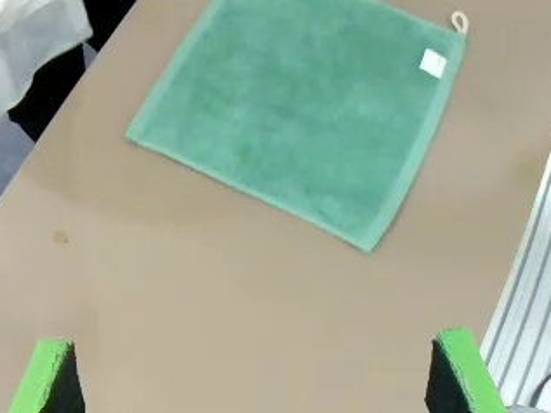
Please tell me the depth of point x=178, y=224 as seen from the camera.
73.4cm
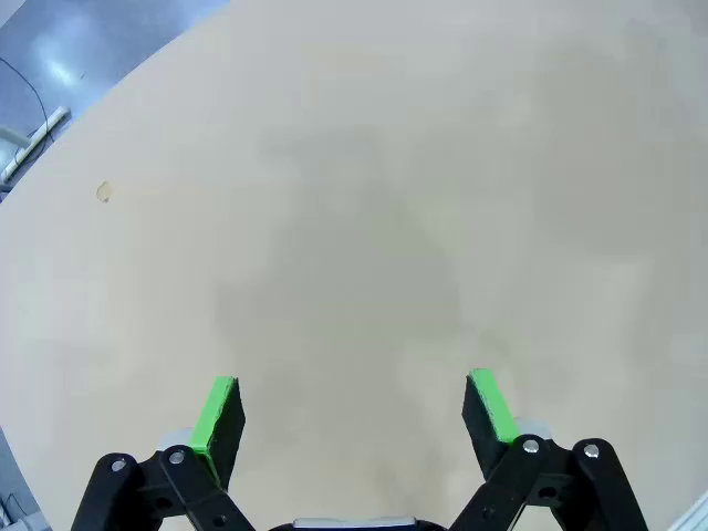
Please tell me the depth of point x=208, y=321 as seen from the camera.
26.4cm
